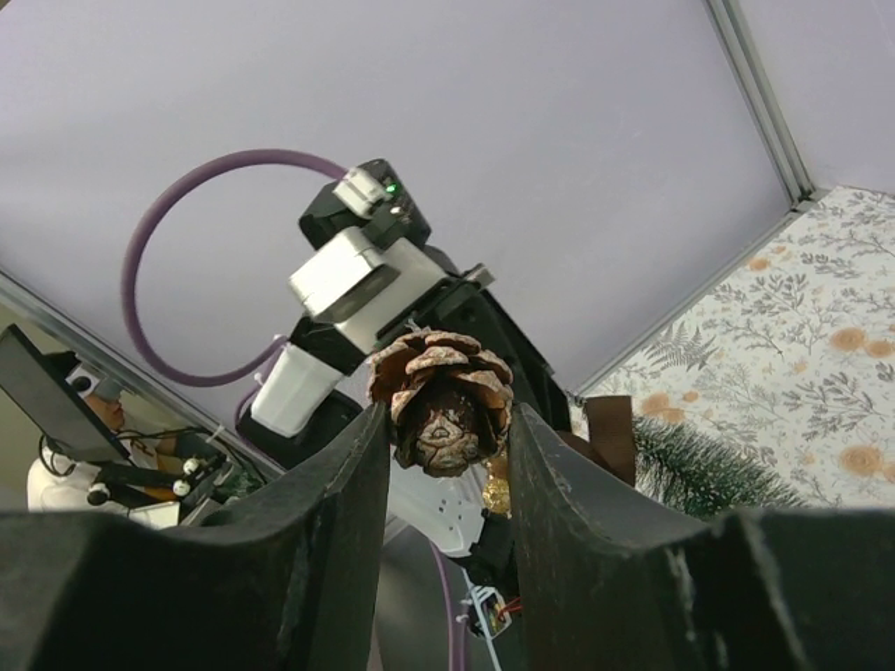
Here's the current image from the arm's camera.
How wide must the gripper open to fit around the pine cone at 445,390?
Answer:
0.033 m
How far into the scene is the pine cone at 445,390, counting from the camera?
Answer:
Looks like 0.135 m.
